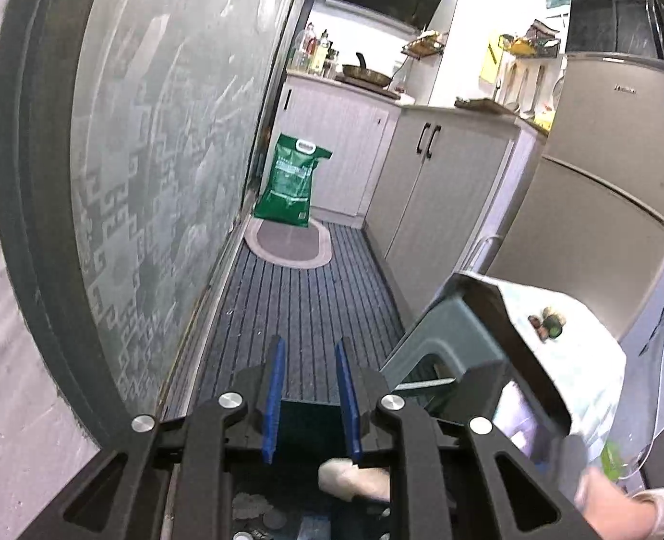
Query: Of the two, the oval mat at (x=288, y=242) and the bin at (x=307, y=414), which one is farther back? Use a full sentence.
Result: As for the oval mat at (x=288, y=242) and the bin at (x=307, y=414), the farther away is the oval mat.
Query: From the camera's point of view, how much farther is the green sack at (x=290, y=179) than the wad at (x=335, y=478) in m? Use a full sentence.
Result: Relative to the camera, the green sack at (x=290, y=179) is deeper than the wad at (x=335, y=478) by 1.106 m.
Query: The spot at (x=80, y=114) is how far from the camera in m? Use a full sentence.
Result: The distance from the camera to the spot at (x=80, y=114) is 0.099 m.
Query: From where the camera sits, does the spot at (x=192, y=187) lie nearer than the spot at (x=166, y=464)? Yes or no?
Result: No
